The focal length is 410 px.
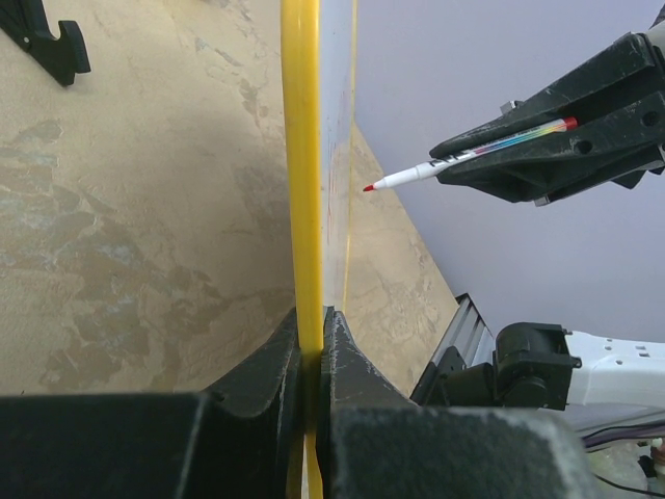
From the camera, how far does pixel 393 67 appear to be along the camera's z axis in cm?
70.2

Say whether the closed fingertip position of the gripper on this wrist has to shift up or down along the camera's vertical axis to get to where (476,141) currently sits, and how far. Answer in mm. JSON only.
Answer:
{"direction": "up", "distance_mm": 92}

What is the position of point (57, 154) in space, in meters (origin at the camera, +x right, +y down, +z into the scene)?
(-0.178, -0.062, 0.253)

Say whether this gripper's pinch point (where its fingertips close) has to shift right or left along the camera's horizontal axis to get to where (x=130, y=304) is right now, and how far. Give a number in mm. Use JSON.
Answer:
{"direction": "left", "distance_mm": 119}

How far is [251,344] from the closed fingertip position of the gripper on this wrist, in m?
0.17

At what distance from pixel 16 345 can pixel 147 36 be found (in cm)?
30.7

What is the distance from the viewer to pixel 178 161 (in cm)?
33.2

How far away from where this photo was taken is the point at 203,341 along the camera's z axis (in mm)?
274

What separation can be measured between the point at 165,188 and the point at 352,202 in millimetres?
296

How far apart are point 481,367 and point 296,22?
18.26 inches

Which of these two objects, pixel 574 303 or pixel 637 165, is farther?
pixel 574 303

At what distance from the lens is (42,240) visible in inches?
8.77

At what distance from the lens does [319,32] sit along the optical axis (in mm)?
69

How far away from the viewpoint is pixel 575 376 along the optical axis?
38.8cm

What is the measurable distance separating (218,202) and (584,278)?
60.0 centimetres

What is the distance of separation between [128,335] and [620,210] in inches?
26.81

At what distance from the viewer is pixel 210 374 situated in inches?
10.51

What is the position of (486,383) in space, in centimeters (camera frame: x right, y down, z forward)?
(16.2, 14.3, 44.4)

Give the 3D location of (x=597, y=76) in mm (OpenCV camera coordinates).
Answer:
(148, -101, 228)

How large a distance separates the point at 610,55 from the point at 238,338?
11.64 inches

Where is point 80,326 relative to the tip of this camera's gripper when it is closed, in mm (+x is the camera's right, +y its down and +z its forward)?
(-132, 16, 70)

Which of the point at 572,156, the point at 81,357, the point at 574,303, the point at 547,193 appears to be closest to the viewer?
the point at 81,357

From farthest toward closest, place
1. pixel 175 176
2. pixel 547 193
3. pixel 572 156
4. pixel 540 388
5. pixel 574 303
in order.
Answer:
pixel 574 303 → pixel 540 388 → pixel 175 176 → pixel 547 193 → pixel 572 156

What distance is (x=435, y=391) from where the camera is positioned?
1.553 ft

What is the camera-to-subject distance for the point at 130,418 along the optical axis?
0.03 meters

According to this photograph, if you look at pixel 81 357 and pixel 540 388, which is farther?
pixel 540 388

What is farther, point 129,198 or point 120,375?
point 129,198
